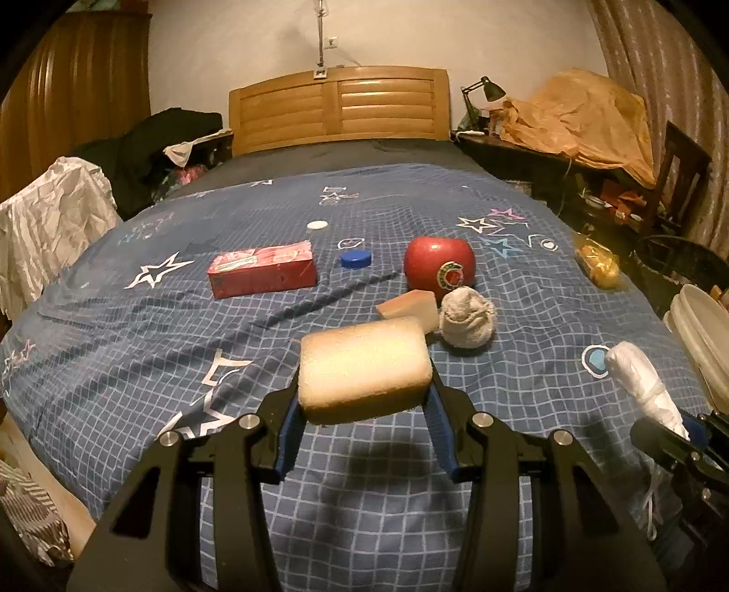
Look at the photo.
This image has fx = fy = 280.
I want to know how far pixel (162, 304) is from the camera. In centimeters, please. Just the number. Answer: 30.3
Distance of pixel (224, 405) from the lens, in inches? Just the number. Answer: 7.4
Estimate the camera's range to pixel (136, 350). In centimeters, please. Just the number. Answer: 24.2
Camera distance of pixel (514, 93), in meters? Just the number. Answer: 1.318
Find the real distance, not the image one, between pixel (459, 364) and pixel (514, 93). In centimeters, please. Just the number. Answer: 206.3
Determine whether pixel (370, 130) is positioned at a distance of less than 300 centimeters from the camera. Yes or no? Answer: yes
